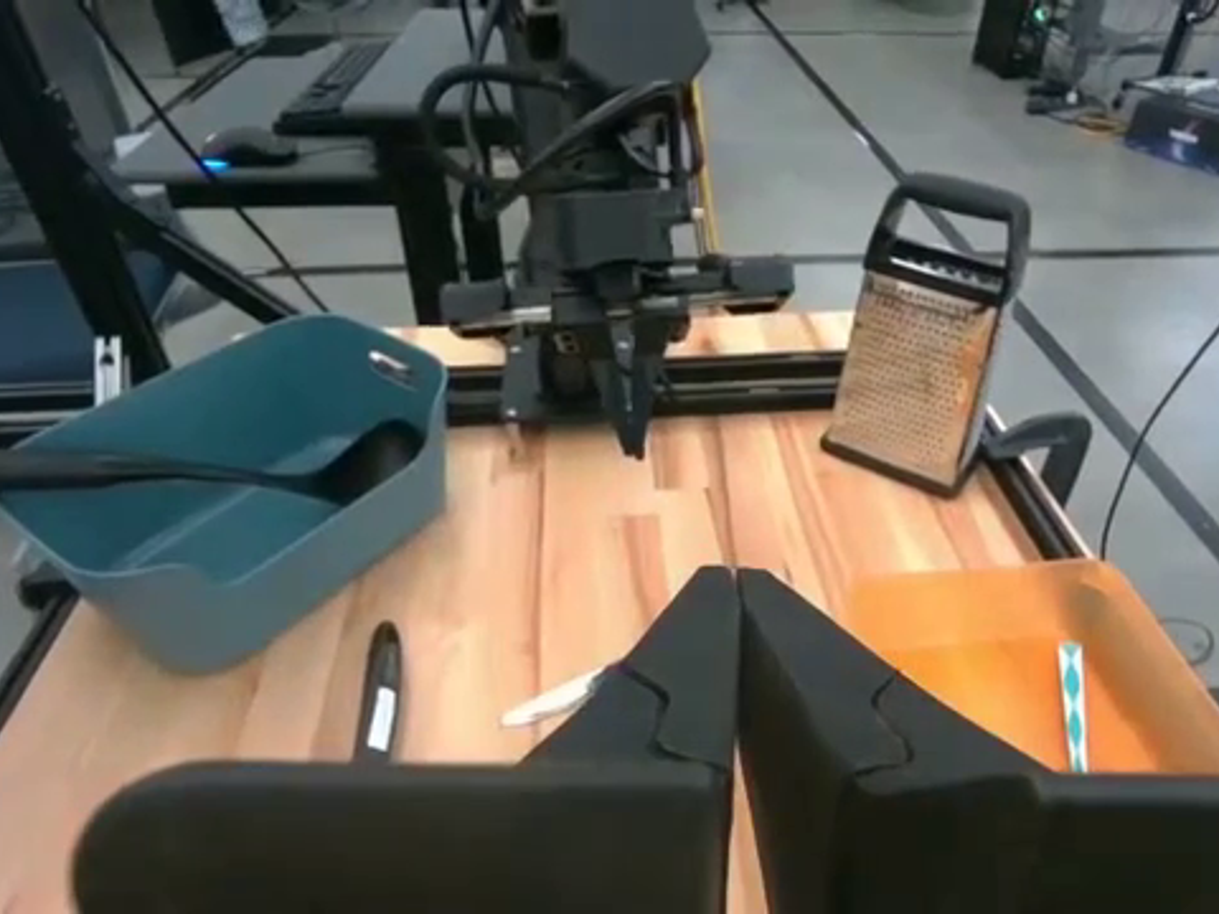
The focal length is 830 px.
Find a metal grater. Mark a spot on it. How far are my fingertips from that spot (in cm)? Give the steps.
Where the fingertips would meet: at (746, 602), depth ≈ 10.9 cm
Metal grater: at (935, 295), depth ≈ 62.1 cm
Forward = object depth - fingertip depth = 62.1 - 10.9 = 51.2 cm
Right of the fingertips ≈ 19.3 cm
Down from the fingertips ≈ -14.4 cm
Distance = √(forward² + right² + down²) = √(51.2² + 19.3² + (-14.4)²) = 56.6 cm
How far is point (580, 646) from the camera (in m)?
0.569
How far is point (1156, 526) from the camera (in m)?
1.919
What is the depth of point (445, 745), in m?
0.508
